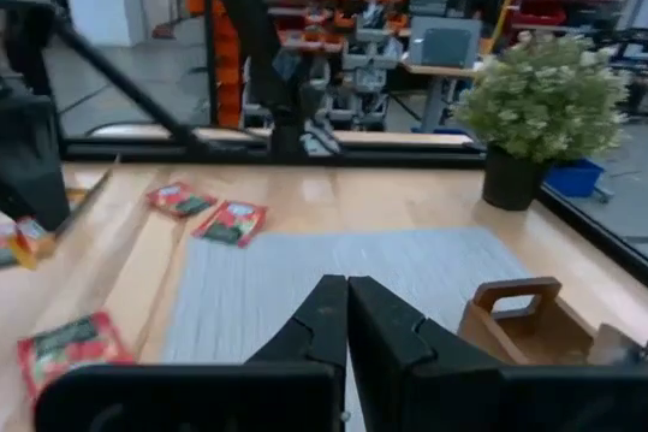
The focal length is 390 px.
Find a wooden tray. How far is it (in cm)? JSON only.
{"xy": [534, 335], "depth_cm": 31.0}
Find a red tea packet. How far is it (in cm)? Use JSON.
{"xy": [176, 199], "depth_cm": 50.2}
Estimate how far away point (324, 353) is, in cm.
6.2
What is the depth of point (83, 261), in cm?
38.8
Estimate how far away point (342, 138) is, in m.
0.703
